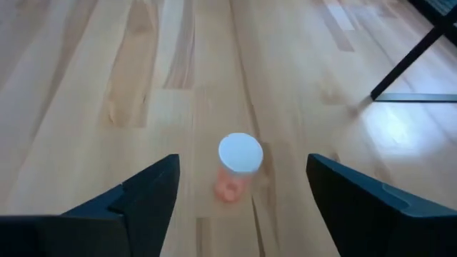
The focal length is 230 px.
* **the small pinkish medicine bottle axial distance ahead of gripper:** 4.3 cm
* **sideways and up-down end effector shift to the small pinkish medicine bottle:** 0.8 cm left, then 4.5 cm down
